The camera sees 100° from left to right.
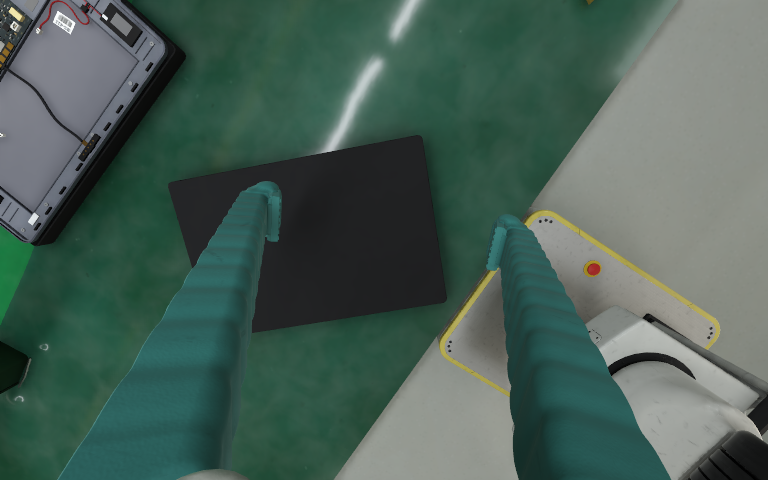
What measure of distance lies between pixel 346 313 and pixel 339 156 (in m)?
0.188

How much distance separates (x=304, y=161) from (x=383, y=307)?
0.195m

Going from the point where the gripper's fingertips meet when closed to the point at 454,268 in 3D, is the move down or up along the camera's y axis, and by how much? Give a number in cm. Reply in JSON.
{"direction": "down", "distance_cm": 5.2}

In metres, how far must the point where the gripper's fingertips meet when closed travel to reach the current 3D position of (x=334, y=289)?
0.134

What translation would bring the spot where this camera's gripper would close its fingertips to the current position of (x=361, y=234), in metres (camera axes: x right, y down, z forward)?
(-0.029, 0.010, 0.076)

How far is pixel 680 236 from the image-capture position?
1141mm

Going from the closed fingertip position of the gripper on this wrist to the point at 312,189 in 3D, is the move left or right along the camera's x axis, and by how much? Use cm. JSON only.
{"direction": "left", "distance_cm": 8.4}

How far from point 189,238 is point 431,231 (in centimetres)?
28.8

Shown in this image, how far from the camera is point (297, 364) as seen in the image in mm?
435

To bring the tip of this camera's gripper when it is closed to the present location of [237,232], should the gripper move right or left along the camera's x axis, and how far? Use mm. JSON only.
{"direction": "left", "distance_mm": 78}

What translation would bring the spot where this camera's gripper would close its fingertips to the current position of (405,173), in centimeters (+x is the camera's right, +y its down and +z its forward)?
(2.2, -5.9, 6.2)

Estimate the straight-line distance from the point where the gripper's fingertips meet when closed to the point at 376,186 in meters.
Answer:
0.080

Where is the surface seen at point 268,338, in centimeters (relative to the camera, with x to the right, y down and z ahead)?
(-15.3, 13.1, 42.9)

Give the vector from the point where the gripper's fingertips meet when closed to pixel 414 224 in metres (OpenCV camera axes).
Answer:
(0.033, -0.002, 0.072)

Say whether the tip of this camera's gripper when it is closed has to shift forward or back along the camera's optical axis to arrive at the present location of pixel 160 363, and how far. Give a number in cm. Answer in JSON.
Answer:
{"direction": "back", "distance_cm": 22.9}

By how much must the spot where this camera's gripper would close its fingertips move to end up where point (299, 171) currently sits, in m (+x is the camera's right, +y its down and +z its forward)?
(-0.098, -0.062, 0.065)

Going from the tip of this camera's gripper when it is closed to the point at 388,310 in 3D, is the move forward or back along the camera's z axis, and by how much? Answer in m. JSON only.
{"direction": "forward", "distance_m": 0.093}

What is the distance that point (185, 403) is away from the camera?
0.063m

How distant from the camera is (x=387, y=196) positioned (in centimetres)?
37.0

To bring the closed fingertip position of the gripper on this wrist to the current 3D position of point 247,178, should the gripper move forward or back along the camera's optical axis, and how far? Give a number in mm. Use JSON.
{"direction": "forward", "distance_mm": 68}
